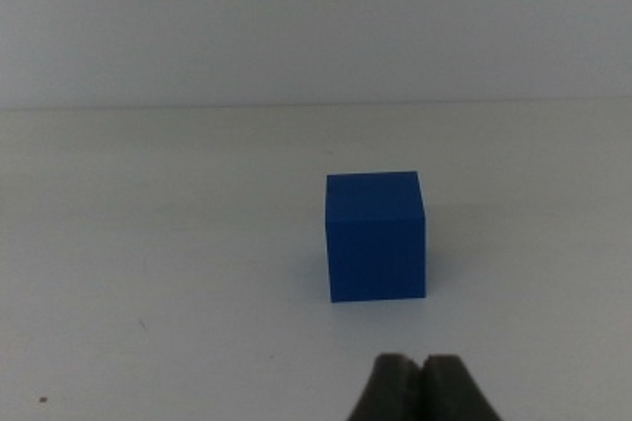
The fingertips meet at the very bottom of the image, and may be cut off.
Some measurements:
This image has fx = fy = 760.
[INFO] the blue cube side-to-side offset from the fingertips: 7 millimetres left
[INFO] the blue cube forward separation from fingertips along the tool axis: 254 millimetres
